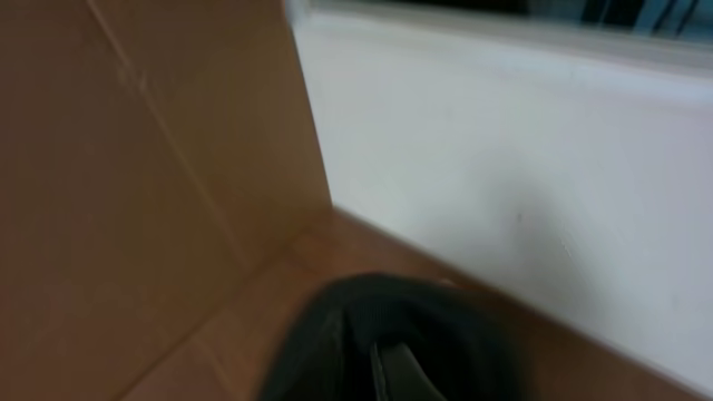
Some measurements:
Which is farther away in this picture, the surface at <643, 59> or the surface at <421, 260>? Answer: the surface at <421, 260>
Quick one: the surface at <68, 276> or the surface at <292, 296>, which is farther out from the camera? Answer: the surface at <292, 296>
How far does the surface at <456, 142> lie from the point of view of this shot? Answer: approximately 44.8cm
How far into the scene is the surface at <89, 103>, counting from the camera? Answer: approximately 36.4cm
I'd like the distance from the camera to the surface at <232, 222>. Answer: approximately 56.4cm
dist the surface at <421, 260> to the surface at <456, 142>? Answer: approximately 25.4cm
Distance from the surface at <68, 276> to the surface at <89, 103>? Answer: approximately 20.4cm
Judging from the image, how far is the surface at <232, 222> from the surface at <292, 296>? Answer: approximately 15.8cm
